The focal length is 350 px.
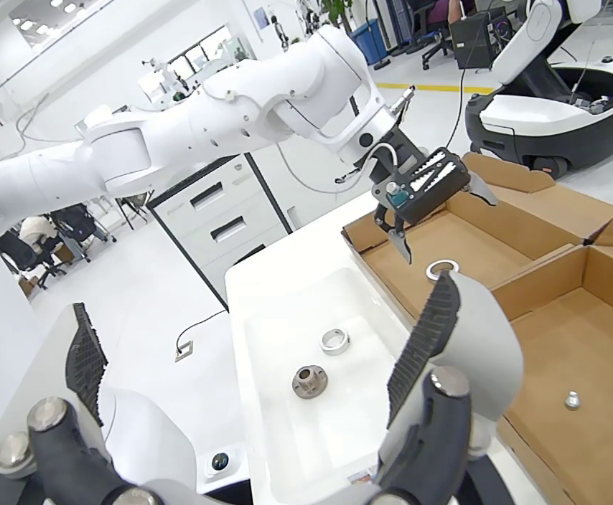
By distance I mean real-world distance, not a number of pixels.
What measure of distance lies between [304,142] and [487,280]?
0.751 m

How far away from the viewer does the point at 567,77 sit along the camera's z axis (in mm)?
1830

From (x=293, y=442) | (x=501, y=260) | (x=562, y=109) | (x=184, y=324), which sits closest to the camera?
(x=293, y=442)

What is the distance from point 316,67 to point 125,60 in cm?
684.0

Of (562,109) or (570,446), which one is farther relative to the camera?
(562,109)

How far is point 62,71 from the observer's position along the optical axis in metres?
5.512

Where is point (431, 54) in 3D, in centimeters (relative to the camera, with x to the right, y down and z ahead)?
(144.6, -233.9, 438.6)

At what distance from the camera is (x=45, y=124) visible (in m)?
5.675

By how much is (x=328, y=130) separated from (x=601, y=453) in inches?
17.13

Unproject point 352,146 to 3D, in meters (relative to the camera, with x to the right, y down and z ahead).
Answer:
(0.046, -0.117, 0.405)

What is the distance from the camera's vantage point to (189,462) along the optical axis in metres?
0.504

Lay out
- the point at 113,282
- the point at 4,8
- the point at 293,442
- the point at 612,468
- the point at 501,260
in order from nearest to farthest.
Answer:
the point at 612,468
the point at 293,442
the point at 501,260
the point at 113,282
the point at 4,8

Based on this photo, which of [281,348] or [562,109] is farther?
[562,109]

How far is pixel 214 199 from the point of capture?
1.111 meters

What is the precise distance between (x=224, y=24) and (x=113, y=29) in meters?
1.801

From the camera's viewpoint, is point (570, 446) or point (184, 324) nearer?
point (570, 446)

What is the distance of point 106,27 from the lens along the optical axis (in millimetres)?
5474

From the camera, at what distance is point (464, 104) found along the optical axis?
301.6 centimetres

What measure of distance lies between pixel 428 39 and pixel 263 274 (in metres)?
5.222

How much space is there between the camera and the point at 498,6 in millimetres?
3179

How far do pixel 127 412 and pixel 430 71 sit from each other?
181.08 inches

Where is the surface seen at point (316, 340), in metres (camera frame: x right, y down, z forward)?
(0.011, 0.154, 0.590)

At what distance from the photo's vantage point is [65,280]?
15.402ft
